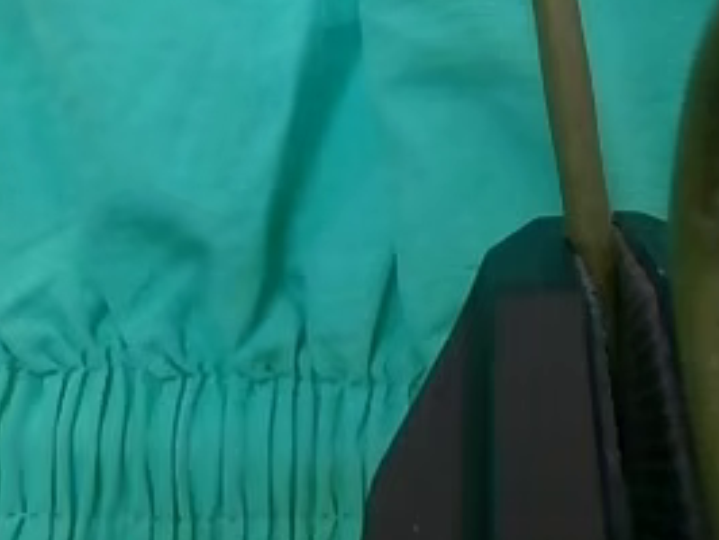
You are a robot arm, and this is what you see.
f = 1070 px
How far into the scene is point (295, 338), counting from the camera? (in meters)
~0.118 meters

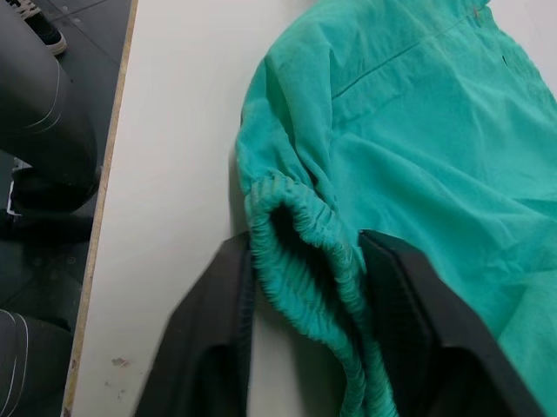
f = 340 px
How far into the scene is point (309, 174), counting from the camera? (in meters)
~0.099 meters

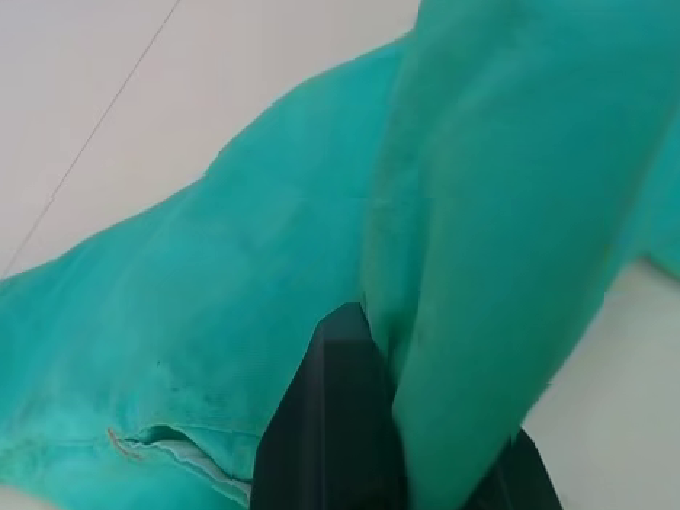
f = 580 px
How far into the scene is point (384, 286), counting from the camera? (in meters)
~0.081 meters

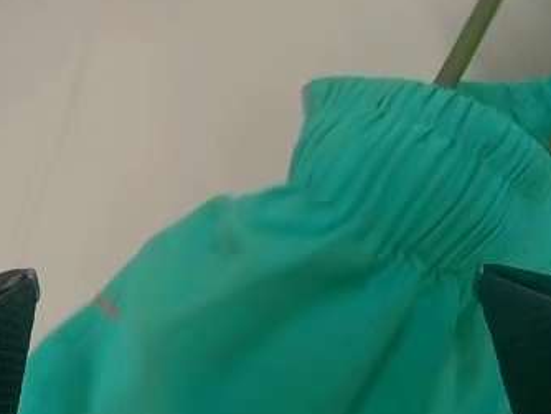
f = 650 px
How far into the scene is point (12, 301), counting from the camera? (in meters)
~0.089 meters

